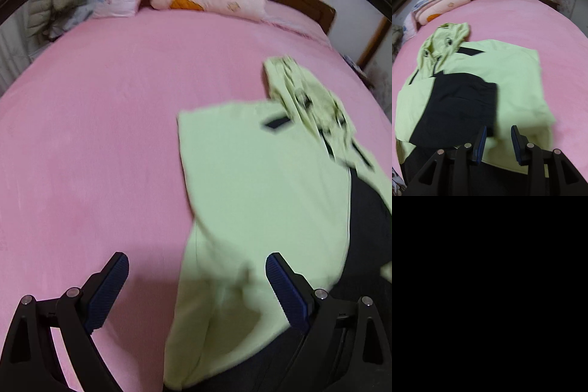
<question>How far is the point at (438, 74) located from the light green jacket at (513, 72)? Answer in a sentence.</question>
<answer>It comes to 20.0 cm.</answer>
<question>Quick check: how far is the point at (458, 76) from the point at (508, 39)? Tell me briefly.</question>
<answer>Just about 18.0 cm.</answer>
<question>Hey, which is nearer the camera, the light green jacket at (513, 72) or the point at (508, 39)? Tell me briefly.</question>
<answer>The light green jacket at (513, 72), it seems.</answer>
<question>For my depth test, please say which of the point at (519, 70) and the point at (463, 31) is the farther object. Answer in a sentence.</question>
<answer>The point at (463, 31) is deeper.</answer>
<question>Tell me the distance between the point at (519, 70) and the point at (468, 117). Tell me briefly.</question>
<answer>roughly 13.8 cm</answer>
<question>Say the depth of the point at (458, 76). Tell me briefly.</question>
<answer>Depth: 21.0 cm.</answer>
